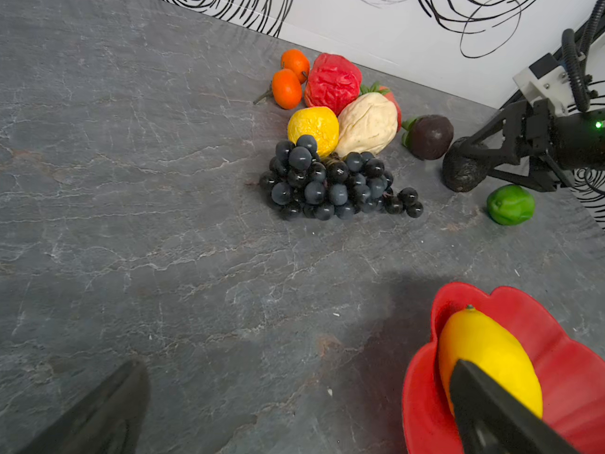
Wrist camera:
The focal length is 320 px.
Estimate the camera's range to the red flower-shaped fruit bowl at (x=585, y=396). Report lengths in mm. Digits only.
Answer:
267
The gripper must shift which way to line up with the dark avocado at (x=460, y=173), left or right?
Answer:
right
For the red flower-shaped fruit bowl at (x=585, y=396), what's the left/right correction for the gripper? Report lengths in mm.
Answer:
right by 242
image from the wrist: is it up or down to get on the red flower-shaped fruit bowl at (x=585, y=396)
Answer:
down
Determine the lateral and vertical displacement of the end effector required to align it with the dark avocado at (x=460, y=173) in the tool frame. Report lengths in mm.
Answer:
right by 215, down by 82
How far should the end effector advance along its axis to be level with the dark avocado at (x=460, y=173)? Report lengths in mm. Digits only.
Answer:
325
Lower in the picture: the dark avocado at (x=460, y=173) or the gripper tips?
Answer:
the gripper tips
